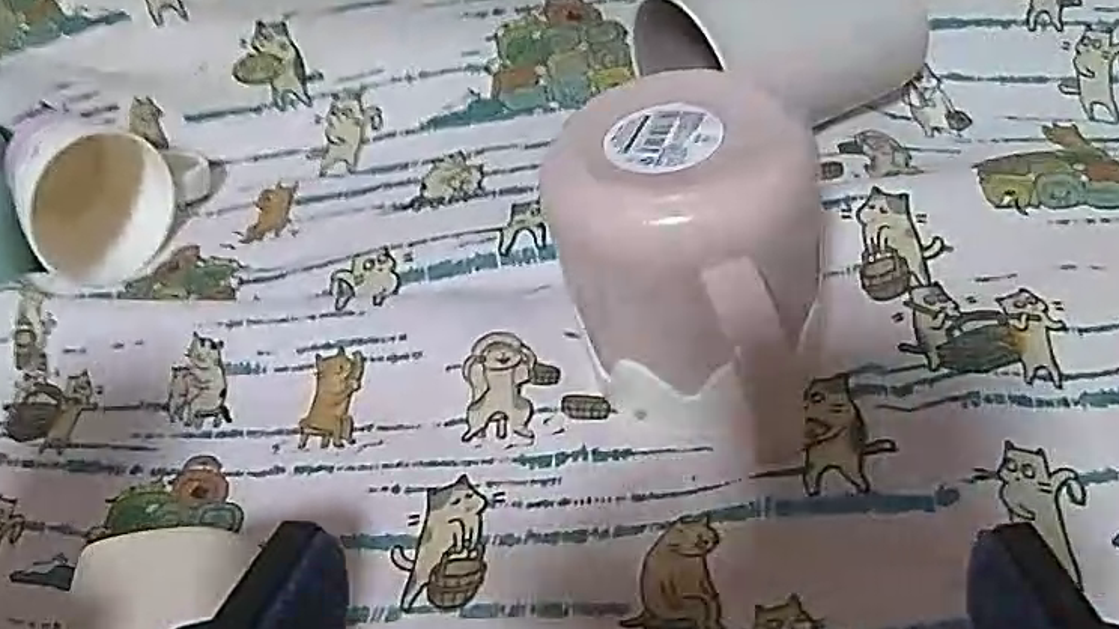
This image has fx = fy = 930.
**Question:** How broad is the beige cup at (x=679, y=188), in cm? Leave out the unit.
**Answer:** 7.7

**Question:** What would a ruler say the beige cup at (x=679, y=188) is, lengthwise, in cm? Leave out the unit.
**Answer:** 11.2

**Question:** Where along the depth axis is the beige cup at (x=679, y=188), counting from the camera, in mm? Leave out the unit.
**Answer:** 247

